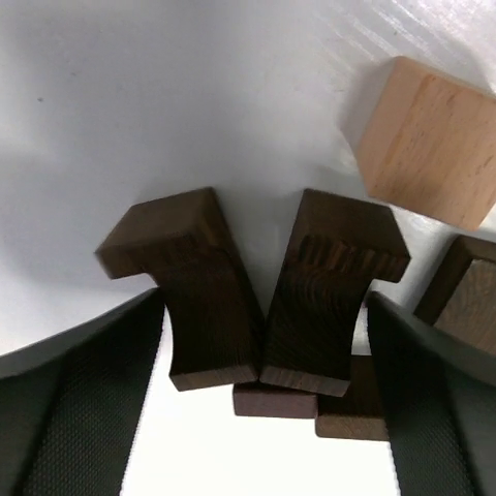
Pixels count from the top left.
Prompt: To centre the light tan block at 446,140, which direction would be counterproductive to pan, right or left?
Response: Left

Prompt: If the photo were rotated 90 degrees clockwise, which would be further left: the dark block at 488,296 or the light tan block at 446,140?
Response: The dark block

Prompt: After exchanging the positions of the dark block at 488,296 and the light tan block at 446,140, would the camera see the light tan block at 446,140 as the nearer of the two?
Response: No

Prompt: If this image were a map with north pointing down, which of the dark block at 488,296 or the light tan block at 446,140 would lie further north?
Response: The dark block

